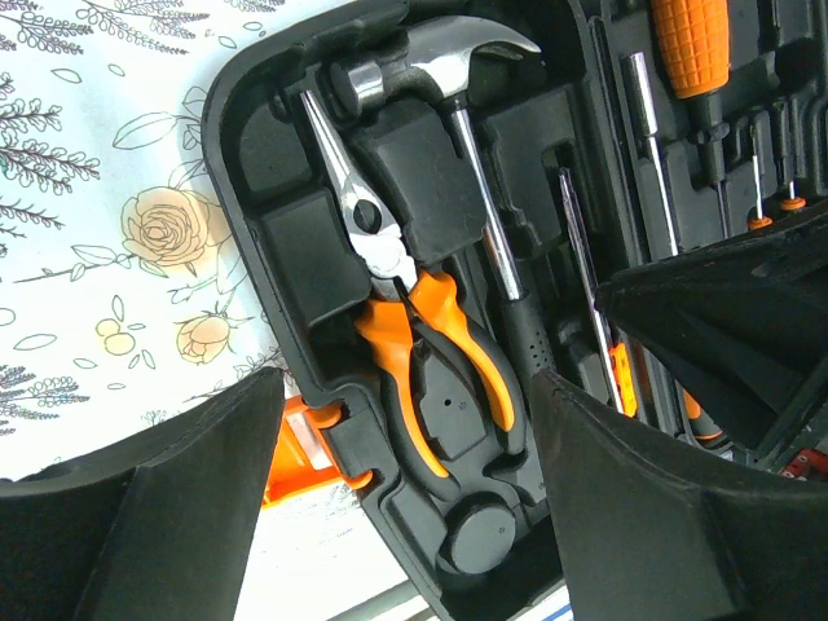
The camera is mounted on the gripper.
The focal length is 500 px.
To reach the pliers at [375, 233], the screwdriver at [691, 26] would have to move horizontally in the image, toward the left.
The way the pliers at [375, 233] must go, vertically in the frame, to land at the screwdriver at [691, 26] is up.
